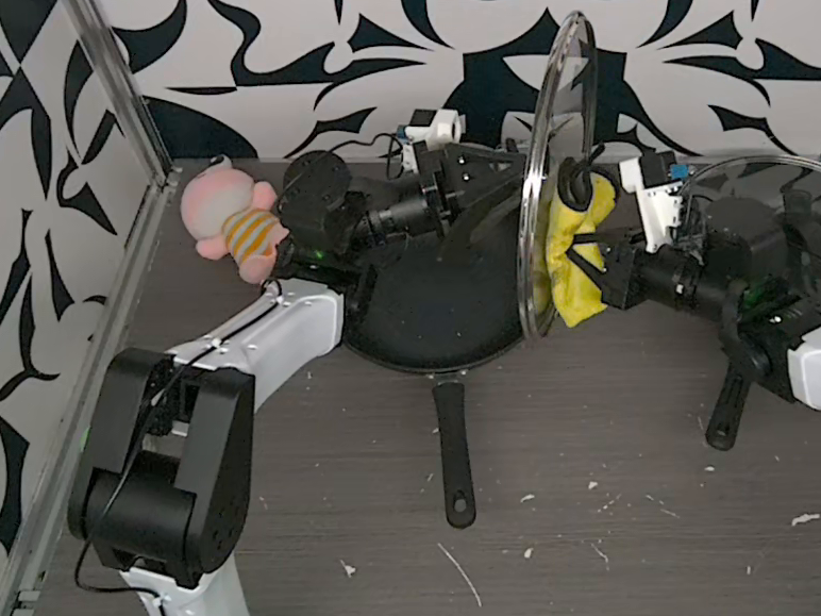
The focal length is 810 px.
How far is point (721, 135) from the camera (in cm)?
124.8
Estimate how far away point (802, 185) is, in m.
1.234
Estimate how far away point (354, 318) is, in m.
0.716
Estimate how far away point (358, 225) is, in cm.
73.1
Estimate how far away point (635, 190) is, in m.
0.759
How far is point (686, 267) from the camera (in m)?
0.741
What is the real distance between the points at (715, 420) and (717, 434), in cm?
1.5
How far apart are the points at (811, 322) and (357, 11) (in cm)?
72.2
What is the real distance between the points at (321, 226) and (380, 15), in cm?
52.1
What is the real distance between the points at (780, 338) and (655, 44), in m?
0.592
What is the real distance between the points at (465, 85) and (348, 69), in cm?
16.9
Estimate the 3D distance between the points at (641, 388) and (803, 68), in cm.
52.0
